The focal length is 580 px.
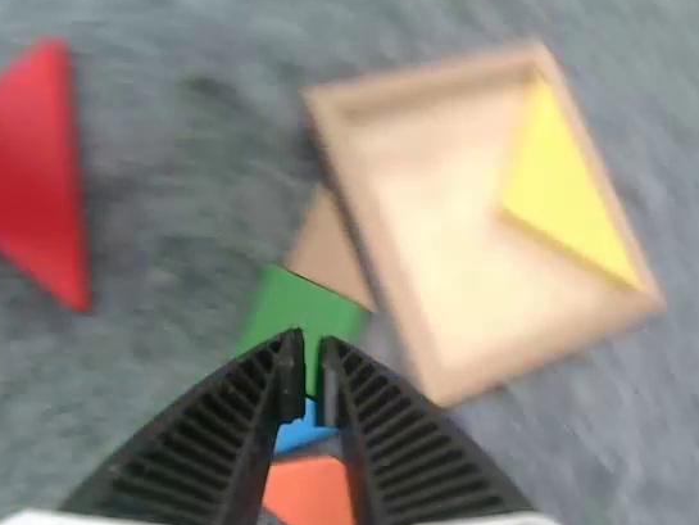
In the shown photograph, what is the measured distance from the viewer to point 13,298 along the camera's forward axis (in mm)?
186

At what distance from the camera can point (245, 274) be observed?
0.691 ft

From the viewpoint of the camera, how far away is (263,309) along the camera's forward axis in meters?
0.21

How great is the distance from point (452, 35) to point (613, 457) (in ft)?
0.65

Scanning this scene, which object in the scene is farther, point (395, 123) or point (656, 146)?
point (656, 146)

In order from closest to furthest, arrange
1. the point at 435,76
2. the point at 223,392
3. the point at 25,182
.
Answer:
the point at 223,392 → the point at 25,182 → the point at 435,76

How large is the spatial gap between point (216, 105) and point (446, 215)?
105 mm

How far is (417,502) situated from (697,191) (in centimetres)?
27.2

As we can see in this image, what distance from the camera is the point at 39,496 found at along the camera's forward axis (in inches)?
6.97

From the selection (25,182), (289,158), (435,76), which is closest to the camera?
(25,182)

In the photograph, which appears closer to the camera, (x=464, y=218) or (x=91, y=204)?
(x=91, y=204)

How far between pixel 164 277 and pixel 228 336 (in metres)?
0.03

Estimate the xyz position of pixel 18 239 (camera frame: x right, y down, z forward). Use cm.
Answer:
(-11.0, -0.8, 19.2)

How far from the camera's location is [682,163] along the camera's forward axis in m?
0.29

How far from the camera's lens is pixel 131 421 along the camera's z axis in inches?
7.44

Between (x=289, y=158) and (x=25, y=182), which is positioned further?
(x=289, y=158)

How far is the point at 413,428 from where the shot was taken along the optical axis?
0.10 m

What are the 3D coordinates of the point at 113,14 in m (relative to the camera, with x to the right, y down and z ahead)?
(-0.089, -0.093, 0.215)

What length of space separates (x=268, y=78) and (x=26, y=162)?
0.10 metres

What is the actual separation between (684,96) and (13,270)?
12.52 inches

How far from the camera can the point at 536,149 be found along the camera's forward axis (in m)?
0.27

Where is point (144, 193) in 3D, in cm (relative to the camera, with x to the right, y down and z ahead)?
(-7.3, -2.5, 20.5)

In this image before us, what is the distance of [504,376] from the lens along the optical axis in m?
0.24
